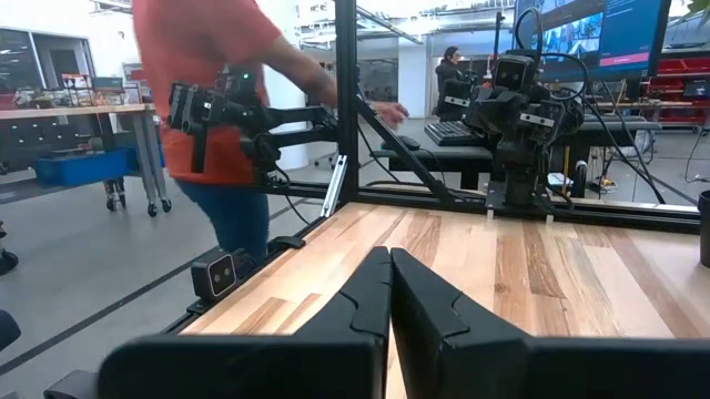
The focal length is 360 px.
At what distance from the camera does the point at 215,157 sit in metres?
0.857

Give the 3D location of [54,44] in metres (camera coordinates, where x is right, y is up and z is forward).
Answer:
(-3.400, 1.760, 4.035)

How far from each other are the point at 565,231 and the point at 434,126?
827 millimetres

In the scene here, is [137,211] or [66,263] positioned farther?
[137,211]

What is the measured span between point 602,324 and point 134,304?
6.303 feet

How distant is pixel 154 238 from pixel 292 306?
8.046ft

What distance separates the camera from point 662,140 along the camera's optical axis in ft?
17.069

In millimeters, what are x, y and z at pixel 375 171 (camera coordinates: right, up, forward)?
(54, 77, 962)

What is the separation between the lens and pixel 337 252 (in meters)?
0.577

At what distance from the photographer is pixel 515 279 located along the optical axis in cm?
48.7

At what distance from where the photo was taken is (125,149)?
2.642 meters

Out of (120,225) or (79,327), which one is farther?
(120,225)

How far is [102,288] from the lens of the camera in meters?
1.861

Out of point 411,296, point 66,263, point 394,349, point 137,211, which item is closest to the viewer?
point 411,296

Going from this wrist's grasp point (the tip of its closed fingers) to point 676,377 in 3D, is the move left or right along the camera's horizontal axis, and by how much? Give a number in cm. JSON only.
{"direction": "right", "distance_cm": 2.0}

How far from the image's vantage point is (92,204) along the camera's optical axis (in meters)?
3.264

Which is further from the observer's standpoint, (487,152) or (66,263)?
(66,263)

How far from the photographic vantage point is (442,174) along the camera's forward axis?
1069 millimetres

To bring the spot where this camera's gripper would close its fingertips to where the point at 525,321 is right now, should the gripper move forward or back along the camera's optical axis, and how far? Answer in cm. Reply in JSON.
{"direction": "forward", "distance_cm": 29.2}

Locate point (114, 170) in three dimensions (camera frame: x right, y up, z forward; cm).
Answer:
(-174.4, 21.9, 258.9)

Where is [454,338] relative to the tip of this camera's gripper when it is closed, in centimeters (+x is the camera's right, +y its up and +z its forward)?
(0.5, -0.4, -5.1)

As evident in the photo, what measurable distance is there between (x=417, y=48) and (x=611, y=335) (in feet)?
15.885

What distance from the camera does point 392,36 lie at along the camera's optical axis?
15.359ft

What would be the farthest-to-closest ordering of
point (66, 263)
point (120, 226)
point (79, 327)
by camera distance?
point (120, 226)
point (66, 263)
point (79, 327)

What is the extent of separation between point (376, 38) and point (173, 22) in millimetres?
4339

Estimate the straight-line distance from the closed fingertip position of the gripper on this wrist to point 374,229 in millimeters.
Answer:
555

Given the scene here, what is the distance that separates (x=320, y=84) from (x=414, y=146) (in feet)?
1.136
